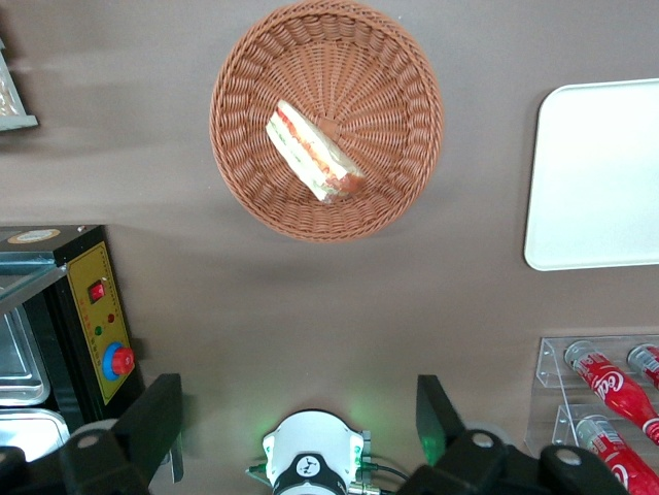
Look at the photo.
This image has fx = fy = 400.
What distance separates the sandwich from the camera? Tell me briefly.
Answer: Looks like 47.4 cm.
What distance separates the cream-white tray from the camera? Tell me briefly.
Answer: Looks like 57.1 cm.
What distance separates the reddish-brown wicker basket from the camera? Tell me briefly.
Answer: Looks like 55.5 cm.
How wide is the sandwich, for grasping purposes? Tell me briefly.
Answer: 5.9 cm or so.
